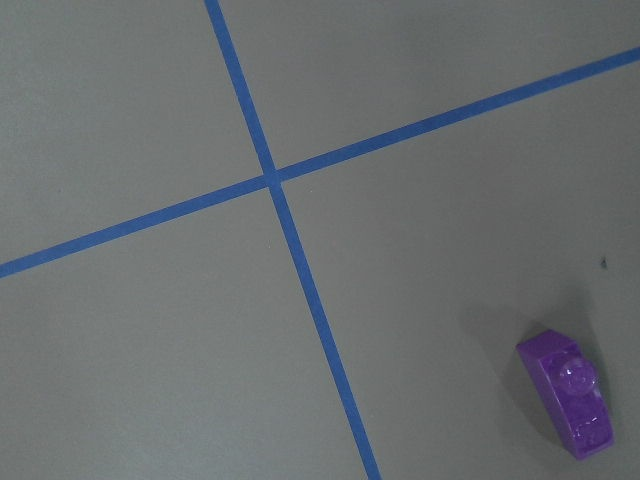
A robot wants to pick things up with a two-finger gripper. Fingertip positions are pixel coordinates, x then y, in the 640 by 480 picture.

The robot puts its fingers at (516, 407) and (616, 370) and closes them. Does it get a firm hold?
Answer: Yes

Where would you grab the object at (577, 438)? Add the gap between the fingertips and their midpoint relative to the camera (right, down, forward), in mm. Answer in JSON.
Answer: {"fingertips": [[537, 410], [602, 381]], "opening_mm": 54, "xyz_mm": [186, 114, 346]}

